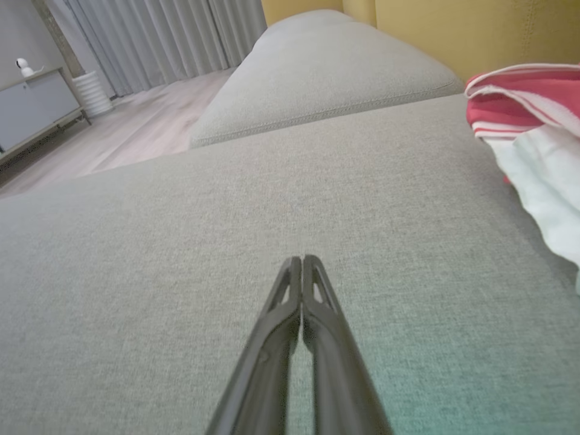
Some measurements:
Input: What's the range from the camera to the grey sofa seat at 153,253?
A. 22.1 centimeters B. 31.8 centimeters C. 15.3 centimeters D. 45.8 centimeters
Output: A.
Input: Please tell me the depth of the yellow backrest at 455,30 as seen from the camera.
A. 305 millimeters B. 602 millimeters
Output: B.
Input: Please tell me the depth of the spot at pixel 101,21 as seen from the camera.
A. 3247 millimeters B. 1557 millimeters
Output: A.
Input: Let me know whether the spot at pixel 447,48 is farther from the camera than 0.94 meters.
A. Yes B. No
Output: B.
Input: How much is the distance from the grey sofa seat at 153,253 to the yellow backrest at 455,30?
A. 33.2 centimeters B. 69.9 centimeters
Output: B.
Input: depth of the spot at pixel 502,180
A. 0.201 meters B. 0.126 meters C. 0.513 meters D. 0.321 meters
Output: A.
